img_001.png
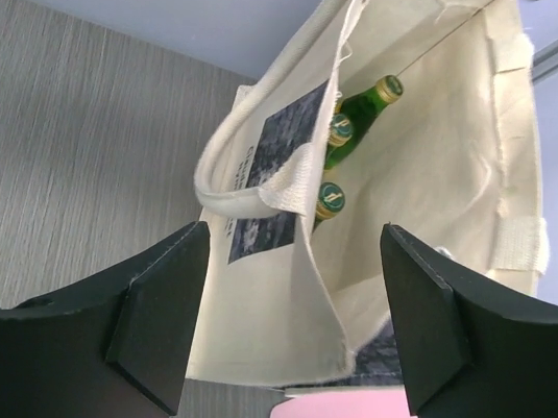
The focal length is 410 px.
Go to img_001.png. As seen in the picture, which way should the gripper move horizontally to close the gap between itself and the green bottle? right
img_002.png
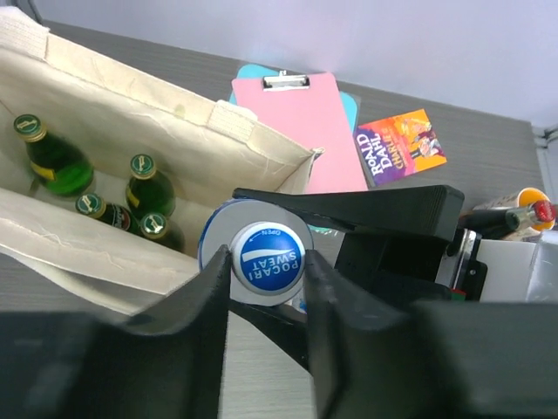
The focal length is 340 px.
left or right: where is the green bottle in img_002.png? left
